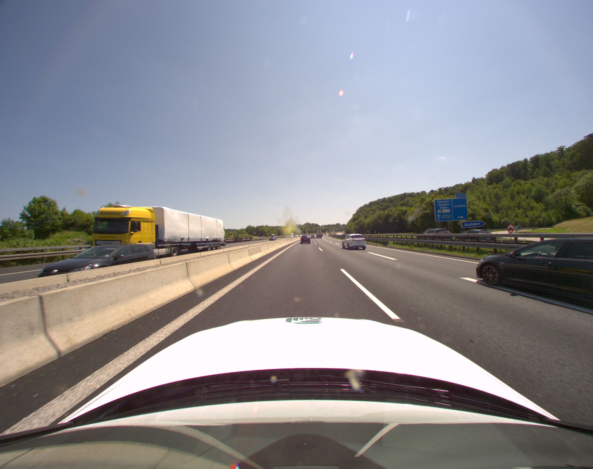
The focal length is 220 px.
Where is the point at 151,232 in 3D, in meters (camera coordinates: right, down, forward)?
(-11.05, -0.05, 16.43)

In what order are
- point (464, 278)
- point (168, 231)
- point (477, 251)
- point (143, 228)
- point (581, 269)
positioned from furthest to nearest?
point (168, 231) > point (143, 228) > point (477, 251) > point (464, 278) > point (581, 269)

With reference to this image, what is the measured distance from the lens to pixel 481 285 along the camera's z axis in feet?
21.3

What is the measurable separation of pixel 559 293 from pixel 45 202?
7057 cm

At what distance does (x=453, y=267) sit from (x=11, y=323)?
41.7 ft

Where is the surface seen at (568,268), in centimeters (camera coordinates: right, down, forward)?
(564, 74, 467)

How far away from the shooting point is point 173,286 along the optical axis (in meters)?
5.53

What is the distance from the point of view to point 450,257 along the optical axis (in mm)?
14685

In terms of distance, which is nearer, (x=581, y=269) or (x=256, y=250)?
(x=581, y=269)

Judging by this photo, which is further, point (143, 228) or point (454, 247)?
point (454, 247)

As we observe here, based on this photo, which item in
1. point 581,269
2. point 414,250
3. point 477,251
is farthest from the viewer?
point 414,250

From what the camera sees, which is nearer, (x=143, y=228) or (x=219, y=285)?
(x=219, y=285)

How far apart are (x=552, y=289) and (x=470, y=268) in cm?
497

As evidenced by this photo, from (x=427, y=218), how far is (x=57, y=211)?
3376 inches

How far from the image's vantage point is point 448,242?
1721cm

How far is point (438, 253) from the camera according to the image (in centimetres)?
1740

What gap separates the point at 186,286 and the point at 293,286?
2960 mm

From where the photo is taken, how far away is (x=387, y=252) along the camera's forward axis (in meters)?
18.4

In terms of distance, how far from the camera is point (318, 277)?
7984 mm

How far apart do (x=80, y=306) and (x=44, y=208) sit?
205 ft

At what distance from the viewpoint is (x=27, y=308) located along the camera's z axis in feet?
8.90

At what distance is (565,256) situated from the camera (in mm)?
4787

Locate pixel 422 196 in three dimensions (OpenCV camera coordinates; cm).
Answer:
(3685, -1083, 6691)
